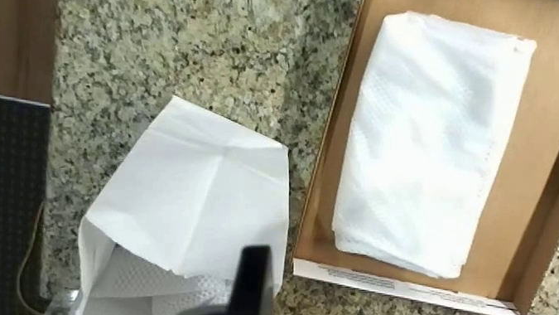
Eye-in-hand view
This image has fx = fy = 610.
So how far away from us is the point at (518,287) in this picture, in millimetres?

Around 776 mm.

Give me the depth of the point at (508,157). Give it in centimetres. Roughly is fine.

Looks like 73 cm.

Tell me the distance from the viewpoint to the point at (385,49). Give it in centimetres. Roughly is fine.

About 65 cm from the camera.

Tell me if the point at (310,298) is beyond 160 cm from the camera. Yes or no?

no

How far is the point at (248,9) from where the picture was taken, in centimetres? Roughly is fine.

69 cm or so.

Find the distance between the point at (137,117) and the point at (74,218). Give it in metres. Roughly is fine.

Best guess: 0.15 m.

